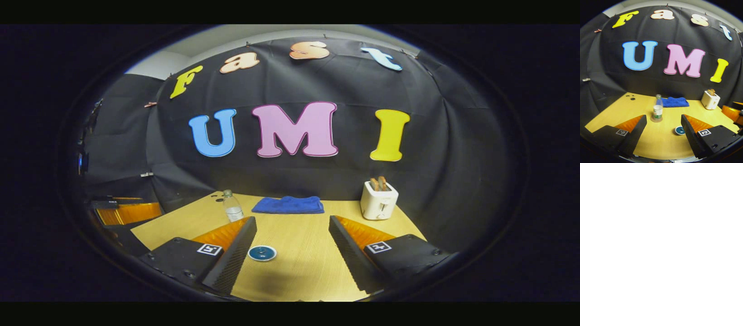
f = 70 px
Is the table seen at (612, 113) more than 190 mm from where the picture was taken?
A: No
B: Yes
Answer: B: Yes
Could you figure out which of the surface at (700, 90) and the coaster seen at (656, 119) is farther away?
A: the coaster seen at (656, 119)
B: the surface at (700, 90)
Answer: B: the surface at (700, 90)
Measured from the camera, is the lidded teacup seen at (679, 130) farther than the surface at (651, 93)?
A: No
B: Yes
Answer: A: No
